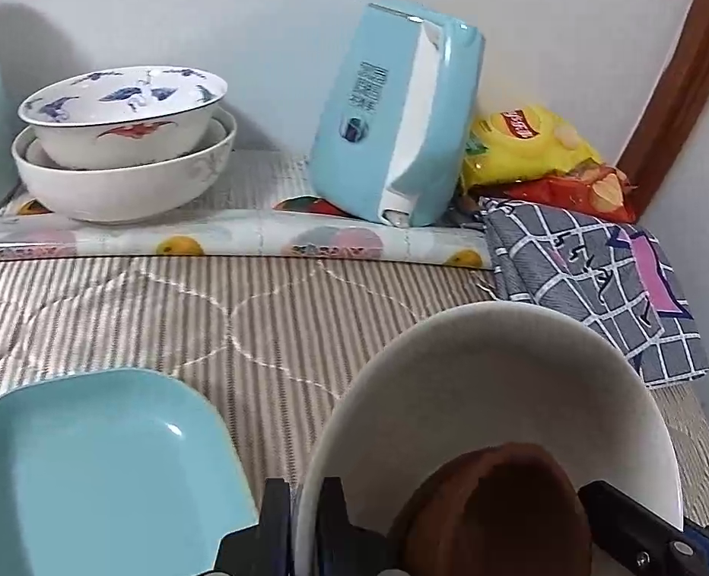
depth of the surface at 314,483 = 9.0 centimeters
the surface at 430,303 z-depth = 39.1 centimeters
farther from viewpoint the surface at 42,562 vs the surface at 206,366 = the surface at 206,366
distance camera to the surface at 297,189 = 46.4 centimeters
